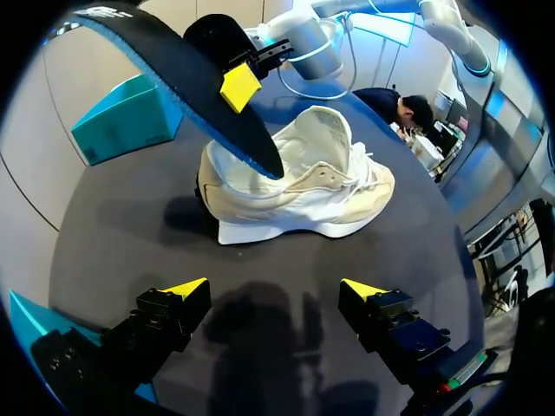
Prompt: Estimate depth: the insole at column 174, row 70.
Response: Close to 5.8 centimeters.

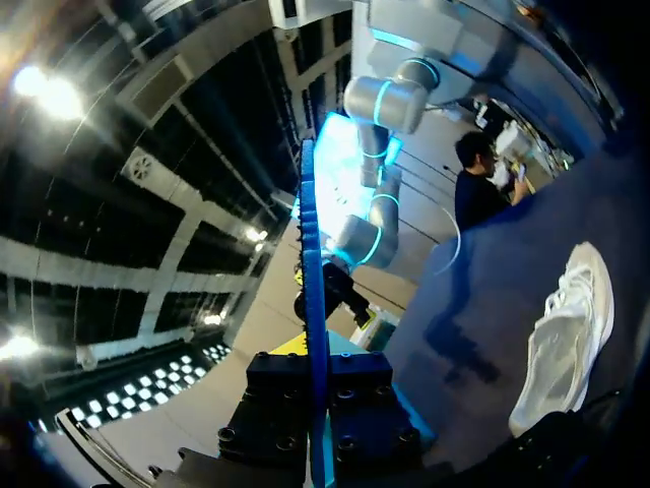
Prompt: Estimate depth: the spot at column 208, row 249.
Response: Close to 479.2 centimeters.

